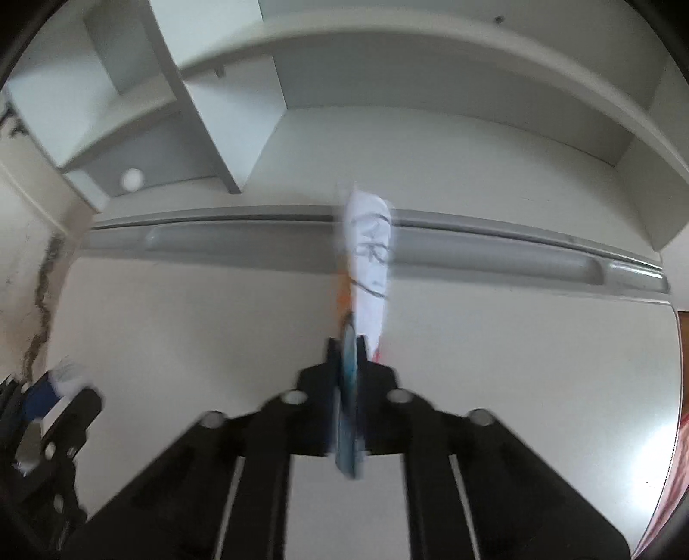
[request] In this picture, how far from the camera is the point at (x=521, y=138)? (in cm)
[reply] About 21.6cm.
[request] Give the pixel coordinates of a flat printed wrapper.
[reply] (x=367, y=258)
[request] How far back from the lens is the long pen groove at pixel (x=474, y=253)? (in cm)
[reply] Depth: 16.5cm.
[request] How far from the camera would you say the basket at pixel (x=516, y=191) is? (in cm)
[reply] I can't spot any basket.
